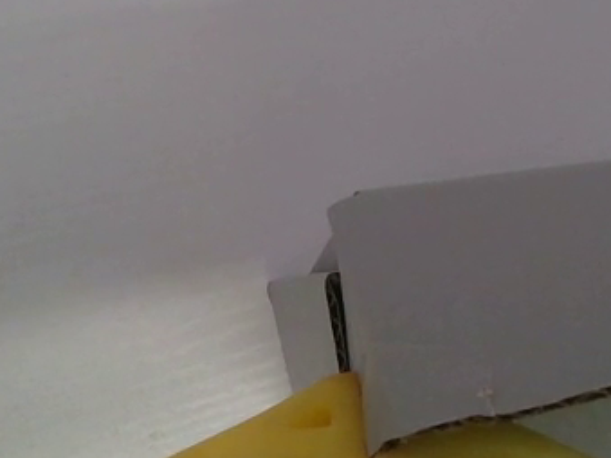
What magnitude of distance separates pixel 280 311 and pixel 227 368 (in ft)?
0.067

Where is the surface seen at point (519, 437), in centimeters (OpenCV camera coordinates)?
(2.2, 2.2, 7.5)

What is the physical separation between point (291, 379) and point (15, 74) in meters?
0.106

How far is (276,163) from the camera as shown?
0.192 metres

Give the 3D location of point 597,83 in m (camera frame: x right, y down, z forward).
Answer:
(0.088, -0.044, 0.205)

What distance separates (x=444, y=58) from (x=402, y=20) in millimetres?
16

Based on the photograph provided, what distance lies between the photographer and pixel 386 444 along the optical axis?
0.074m

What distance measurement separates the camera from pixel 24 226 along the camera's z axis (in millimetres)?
183

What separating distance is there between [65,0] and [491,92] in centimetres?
12.0

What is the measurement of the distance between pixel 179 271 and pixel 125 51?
60 millimetres

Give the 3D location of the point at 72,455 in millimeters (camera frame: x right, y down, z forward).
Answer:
(-58, 56, 186)

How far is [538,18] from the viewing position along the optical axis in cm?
20.3

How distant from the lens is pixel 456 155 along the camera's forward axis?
199 mm

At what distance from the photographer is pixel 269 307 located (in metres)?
0.192

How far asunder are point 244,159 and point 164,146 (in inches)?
0.83

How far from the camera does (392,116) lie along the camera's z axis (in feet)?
0.645

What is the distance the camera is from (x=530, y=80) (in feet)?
0.664

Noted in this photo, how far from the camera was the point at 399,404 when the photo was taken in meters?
0.075
